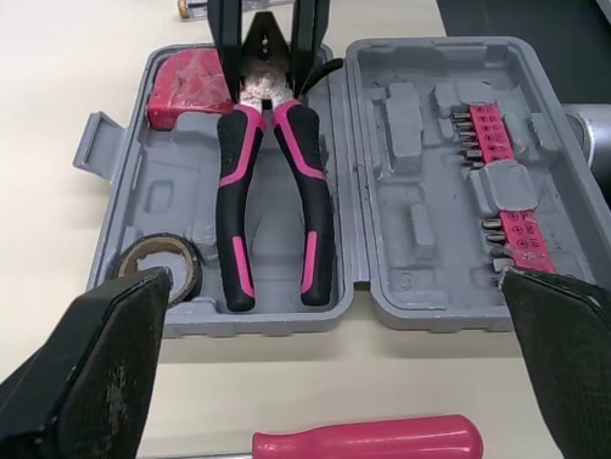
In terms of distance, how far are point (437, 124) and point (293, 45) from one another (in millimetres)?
97

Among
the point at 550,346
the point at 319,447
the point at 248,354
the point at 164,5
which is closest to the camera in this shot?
the point at 550,346

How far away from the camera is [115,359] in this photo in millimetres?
69

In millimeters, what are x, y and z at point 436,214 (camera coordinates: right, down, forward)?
(67, -7, 244)

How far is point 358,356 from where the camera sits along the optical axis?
21.0 centimetres

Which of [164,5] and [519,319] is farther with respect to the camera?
[164,5]

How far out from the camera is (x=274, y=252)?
23.3 cm

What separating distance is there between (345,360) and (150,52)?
0.857 feet

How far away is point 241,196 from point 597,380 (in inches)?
6.57

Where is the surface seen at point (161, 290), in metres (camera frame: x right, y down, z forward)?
(-0.029, 0.012, 0.095)

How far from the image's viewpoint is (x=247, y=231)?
24.0 centimetres

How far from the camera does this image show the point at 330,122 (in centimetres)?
27.4

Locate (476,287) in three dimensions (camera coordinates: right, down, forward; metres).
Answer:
(0.080, 0.027, 0.223)

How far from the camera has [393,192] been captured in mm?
251

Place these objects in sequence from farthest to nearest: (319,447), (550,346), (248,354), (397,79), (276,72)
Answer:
(397,79), (276,72), (248,354), (319,447), (550,346)

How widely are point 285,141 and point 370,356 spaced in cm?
10.5

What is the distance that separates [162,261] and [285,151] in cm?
7.9

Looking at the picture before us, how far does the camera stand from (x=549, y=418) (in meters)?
0.084

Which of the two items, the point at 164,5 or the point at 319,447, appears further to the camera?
the point at 164,5

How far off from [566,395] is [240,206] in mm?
160

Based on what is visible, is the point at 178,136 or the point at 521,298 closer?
the point at 521,298

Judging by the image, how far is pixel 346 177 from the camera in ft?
0.814

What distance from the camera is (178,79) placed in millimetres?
289
